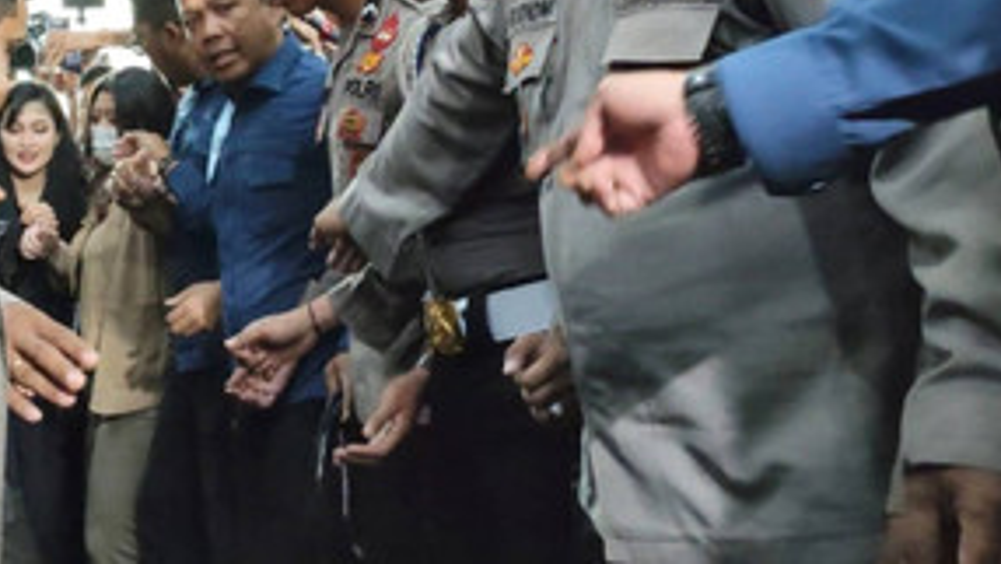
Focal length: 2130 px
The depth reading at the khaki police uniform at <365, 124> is 288 centimetres.
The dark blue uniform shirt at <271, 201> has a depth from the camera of 322 centimetres.
